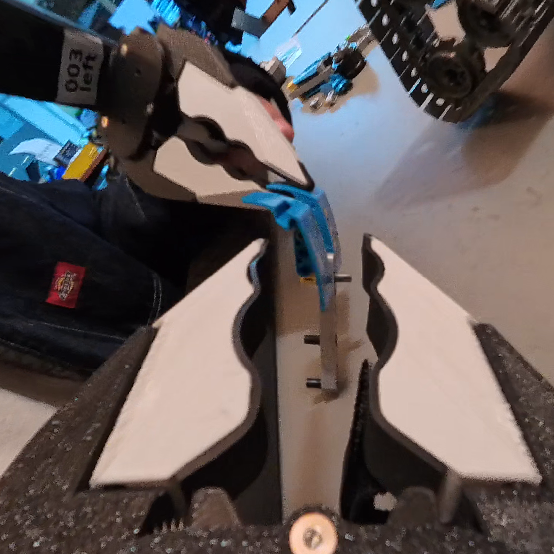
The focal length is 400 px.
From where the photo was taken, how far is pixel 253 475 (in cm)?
7.6

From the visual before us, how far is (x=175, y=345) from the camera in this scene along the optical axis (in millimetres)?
91

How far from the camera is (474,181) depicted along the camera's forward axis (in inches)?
8.31

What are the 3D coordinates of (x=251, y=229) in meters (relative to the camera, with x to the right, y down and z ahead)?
(-0.018, -0.040, 0.354)

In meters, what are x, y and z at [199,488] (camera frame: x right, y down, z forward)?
(-0.012, 0.034, 0.066)

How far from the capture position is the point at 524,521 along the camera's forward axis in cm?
5.3

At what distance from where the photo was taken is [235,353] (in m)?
0.09

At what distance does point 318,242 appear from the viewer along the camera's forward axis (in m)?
0.16

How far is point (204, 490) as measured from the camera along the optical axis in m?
0.06

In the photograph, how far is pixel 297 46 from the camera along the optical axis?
2.154 ft

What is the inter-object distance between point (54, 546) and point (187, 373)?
0.109 ft

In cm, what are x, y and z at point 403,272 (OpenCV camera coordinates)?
(3.6, -0.1, 10.9)

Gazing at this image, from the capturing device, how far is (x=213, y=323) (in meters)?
0.10
